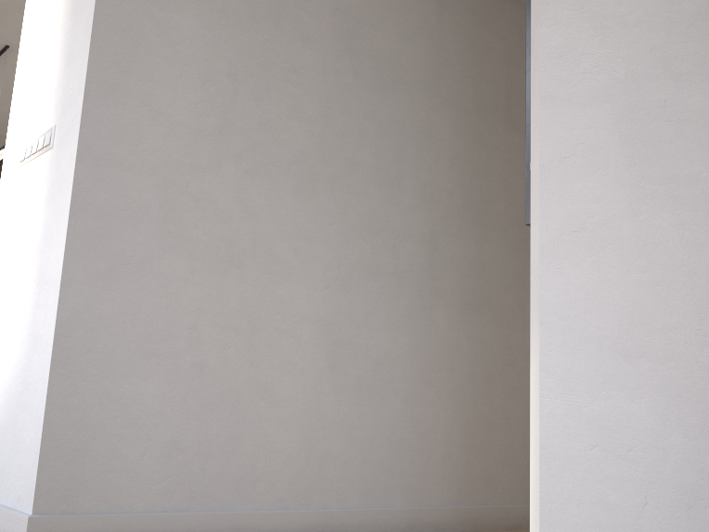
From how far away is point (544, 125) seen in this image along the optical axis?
1912mm

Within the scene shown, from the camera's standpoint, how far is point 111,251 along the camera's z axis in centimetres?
252

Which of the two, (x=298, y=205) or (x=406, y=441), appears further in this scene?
(x=406, y=441)

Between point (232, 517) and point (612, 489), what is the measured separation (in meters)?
1.37

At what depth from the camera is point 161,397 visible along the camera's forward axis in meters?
2.58

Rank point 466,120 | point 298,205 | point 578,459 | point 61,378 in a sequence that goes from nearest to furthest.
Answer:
point 578,459
point 61,378
point 298,205
point 466,120

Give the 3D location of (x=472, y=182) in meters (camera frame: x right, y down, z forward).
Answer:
(0.53, -0.37, 3.69)

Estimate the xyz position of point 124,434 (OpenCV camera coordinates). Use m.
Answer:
(-0.70, 0.51, 2.49)

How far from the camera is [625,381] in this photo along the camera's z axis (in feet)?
5.87

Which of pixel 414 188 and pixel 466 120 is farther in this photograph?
pixel 466 120

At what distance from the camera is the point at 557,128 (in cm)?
191

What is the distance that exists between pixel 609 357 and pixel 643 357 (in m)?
0.07

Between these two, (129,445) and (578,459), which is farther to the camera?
(129,445)

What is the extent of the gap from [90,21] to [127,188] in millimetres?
547

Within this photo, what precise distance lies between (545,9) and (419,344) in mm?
1684

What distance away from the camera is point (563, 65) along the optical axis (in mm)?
1938

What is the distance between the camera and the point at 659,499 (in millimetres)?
1740

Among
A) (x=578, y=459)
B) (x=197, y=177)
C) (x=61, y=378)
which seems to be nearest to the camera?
(x=578, y=459)

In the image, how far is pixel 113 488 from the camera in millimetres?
2446

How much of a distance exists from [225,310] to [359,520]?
939 mm

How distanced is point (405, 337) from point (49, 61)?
1.69 meters

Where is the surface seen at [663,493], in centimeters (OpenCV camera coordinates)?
(64, 47, 174)

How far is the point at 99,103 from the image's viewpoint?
255 centimetres
